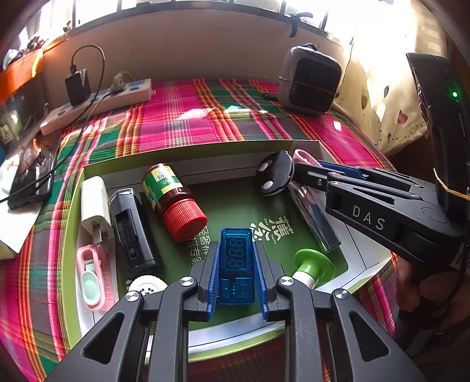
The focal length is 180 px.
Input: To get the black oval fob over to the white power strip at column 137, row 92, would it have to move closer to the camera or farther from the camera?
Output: Farther.
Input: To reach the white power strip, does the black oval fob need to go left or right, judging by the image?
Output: Left.
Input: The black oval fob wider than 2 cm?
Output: Yes.
